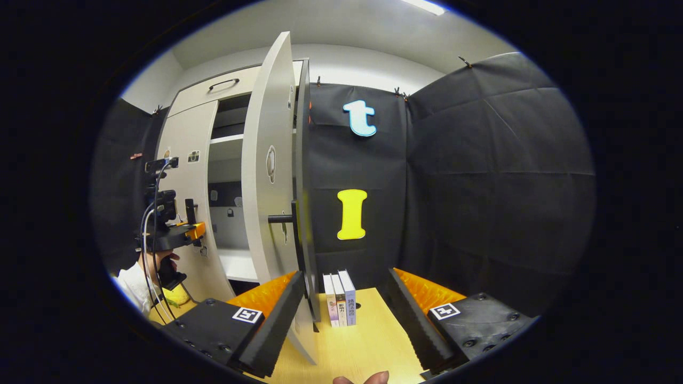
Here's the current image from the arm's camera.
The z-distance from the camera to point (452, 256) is 61.5 cm.
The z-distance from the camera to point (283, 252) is 21.3 cm.
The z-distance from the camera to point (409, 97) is 88.7 cm.
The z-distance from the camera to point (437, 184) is 74.2 cm.
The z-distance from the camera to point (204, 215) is 31.3 cm.
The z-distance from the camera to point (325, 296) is 63.5 cm.
